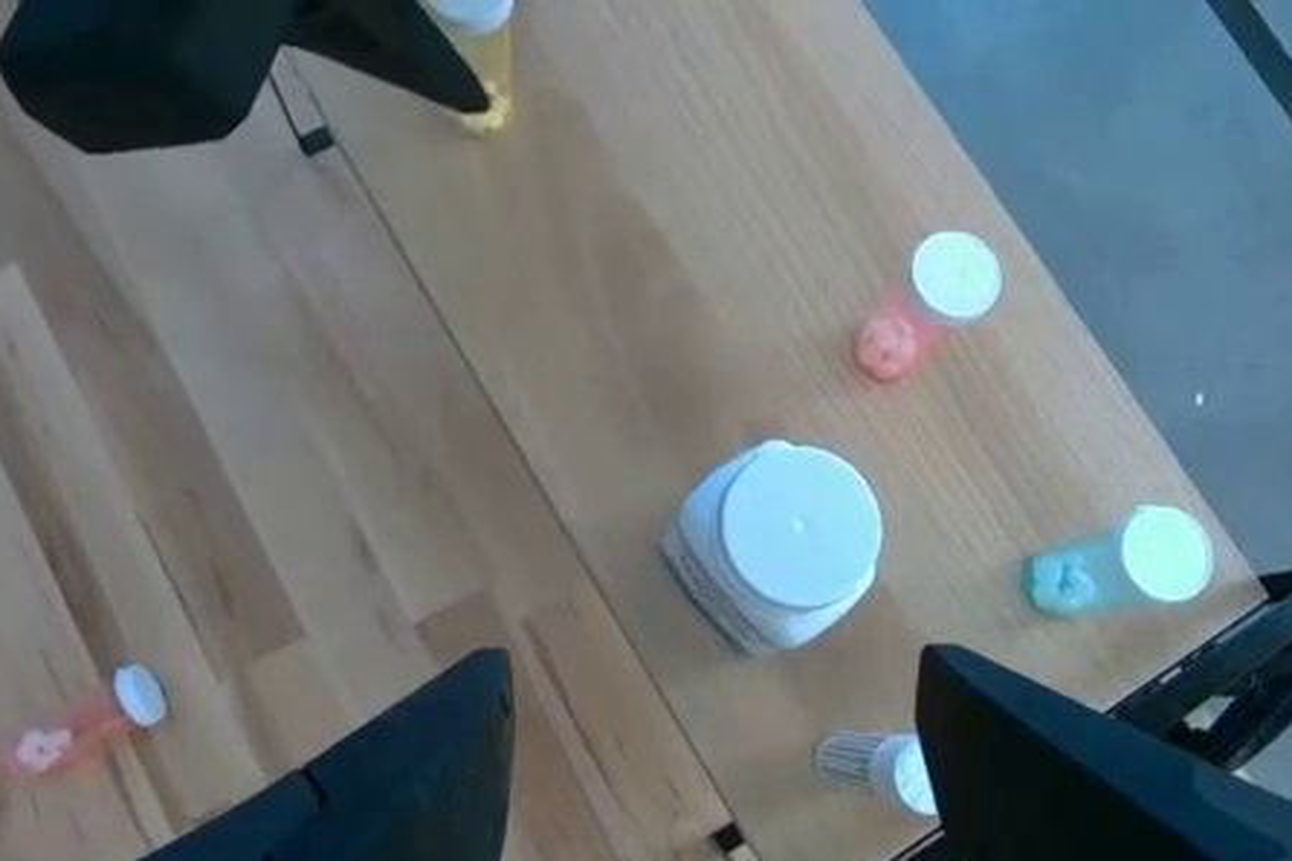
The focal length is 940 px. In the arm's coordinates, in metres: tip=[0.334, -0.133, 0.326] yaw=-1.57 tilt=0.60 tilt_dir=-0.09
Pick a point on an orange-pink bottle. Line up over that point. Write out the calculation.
Orange-pink bottle: at (948, 294)
Spot straight below the gripper: (616, 736)
Gap right in the image ≈ 0.083 m
Gap up in the image ≈ 0.118 m
Image right, in the arm's axes = (cos(yaw), sin(yaw)) = (cos(-1.57), sin(-1.57)) = (0.001, -1.000)
Image up, in the arm's axes = (-sin(yaw), cos(yaw)) = (1.000, 0.001)
Move = gap right · image right + gap up · image up = 0.083 · (0.001, -1.000) + 0.118 · (1.000, 0.001) = (0.118, -0.083) m
Target = tip + move = (0.334, -0.133) + (0.118, -0.083) = (0.452, -0.216) m
Distance to move = √(0.118² + (-0.083)²) = 0.144 m
Lined up to begin with (within 0.02 m)? 0.144 ≥ 0.02, so no
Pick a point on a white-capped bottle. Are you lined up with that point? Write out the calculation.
White-capped bottle: at (774, 531)
Spot straight below the gripper: (616, 736)
Gap right in the image ≈ 0.027 m
Gap up in the image ≈ 0.043 m
Image right, in the arm's axes = (cos(yaw), sin(yaw)) = (cos(-1.57), sin(-1.57)) = (0.001, -1.000)
Image up, in the arm's axes = (-sin(yaw), cos(yaw)) = (1.000, 0.001)
Move = gap right · image right + gap up · image up = 0.027 · (0.001, -1.000) + 0.043 · (1.000, 0.001) = (0.043, -0.027) m
Target = tip + move = (0.334, -0.133) + (0.043, -0.027) = (0.377, -0.160) m
Distance to move = √(0.043² + (-0.027)²) = 0.051 m
Lined up (within 0.02 m)? 0.051 ≥ 0.02, so no
